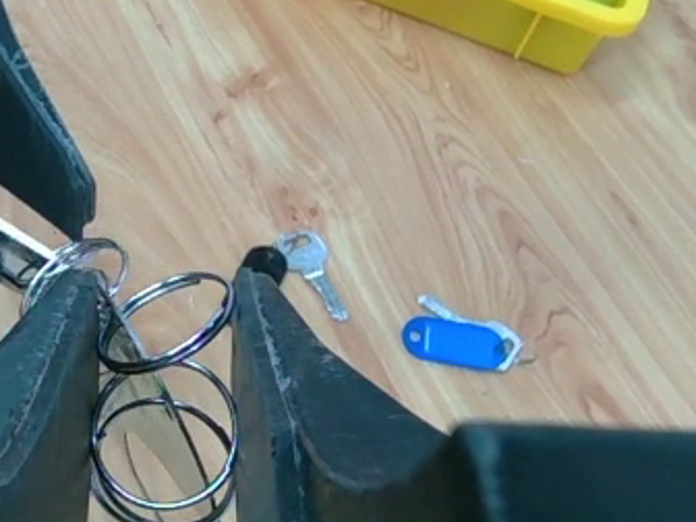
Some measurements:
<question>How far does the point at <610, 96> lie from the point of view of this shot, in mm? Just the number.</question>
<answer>564</answer>
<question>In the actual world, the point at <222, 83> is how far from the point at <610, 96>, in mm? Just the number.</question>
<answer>232</answer>
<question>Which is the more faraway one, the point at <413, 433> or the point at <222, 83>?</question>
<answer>point at <222, 83></answer>
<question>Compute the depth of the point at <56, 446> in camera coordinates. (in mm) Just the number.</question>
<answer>93</answer>
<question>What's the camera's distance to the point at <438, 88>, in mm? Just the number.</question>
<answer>540</answer>
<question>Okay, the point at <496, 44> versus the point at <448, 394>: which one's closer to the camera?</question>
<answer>point at <448, 394></answer>
